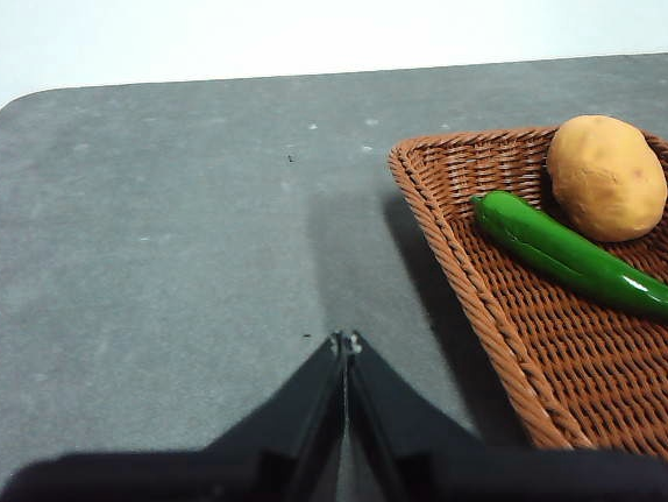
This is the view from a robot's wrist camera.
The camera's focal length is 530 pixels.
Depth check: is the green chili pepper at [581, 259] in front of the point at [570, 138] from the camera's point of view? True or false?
true
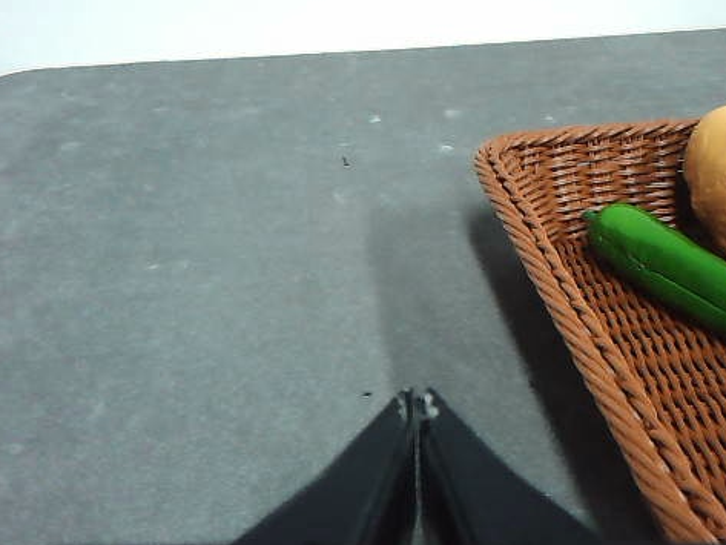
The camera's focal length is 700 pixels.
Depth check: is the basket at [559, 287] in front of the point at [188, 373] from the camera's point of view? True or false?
true
